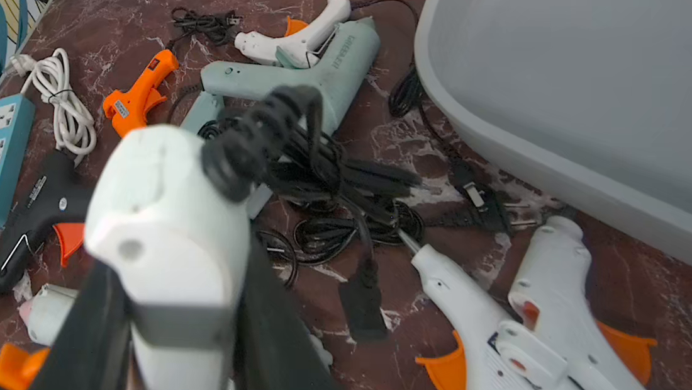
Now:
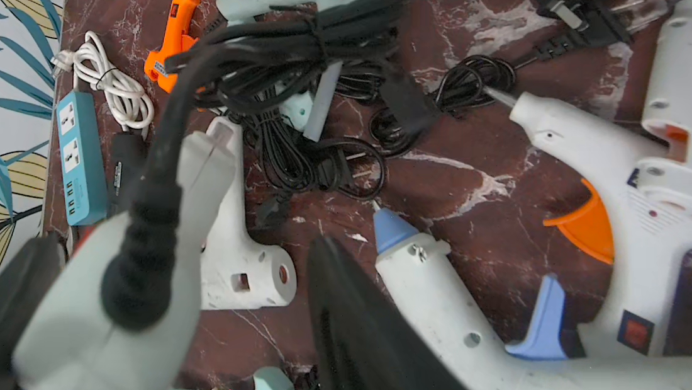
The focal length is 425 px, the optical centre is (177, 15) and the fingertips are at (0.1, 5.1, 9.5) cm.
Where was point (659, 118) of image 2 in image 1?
[522, 294]
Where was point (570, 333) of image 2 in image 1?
out of view
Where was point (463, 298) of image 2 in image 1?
out of view
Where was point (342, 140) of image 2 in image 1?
[267, 232]
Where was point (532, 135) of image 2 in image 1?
[425, 280]
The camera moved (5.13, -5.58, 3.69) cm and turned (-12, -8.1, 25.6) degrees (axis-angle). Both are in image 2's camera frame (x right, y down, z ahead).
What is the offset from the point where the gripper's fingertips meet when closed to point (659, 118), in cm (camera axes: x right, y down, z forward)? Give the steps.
Match in image 1: (522, 294)
Lens distortion: small, but non-square pixels can throw off triangulation
Depth ≈ 21.1 cm
Right of the camera ≈ 24.0 cm
Down from the camera ≈ 4.8 cm
Offset = (right, down, depth) − fingertips = (24.0, 4.8, 21.1) − (0.1, 5.1, 9.5) = (23.9, -0.3, 11.6) cm
Between the fingers? no
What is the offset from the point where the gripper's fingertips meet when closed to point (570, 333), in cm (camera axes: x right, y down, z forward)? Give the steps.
Match in image 1: out of view, so can't triangulate
Depth ≈ 22.6 cm
Right of the camera ≈ 20.9 cm
Down from the camera ≈ 15.8 cm
Offset = (right, down, depth) − fingertips = (20.9, 15.8, 22.6) − (0.1, 5.1, 9.5) = (20.8, 10.7, 13.1) cm
Between the fingers? no
